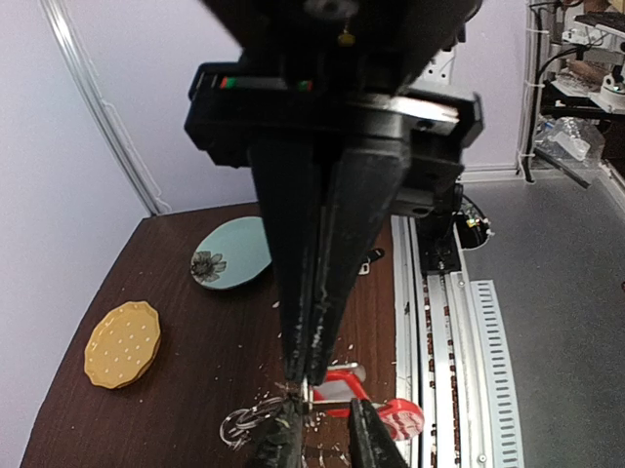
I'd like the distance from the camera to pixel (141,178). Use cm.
Pixel (141,178) sits about 84.0cm away.

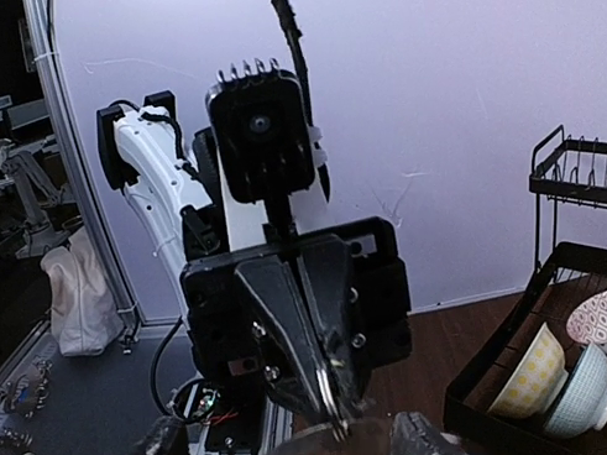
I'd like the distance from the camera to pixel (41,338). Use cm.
Pixel (41,338) sits about 76.1cm away.

